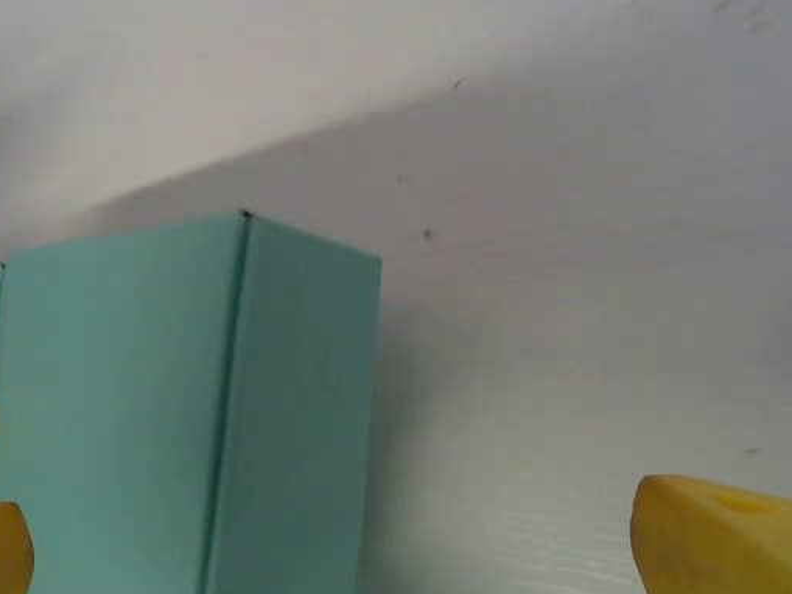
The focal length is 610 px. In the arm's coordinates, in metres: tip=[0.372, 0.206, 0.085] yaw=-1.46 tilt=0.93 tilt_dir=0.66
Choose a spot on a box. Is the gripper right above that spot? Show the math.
Box: pixel (185, 443)
Where the gripper would land: (480, 498)
Gap right in the image ≈ -0.026 m
Gap up in the image ≈ 0.012 m
Image right, in the arm's axes = (cos(yaw), sin(yaw)) = (cos(-1.46), sin(-1.46)) = (0.111, -0.994)
Image up, in the arm's axes = (-sin(yaw), cos(yaw)) = (0.994, 0.111)
Move = gap right × image right + gap up × image up = -0.026 × (0.111, -0.994) + 0.012 × (0.994, 0.111) = (0.009, 0.027) m
New position = tip + move = (0.372, 0.206) + (0.009, 0.027) = (0.381, 0.233) m
Distance to move = √(0.009² + 0.027²) = 0.028 m
Lined up (within 0.02 m)? 0.028 ≥ 0.02, so no
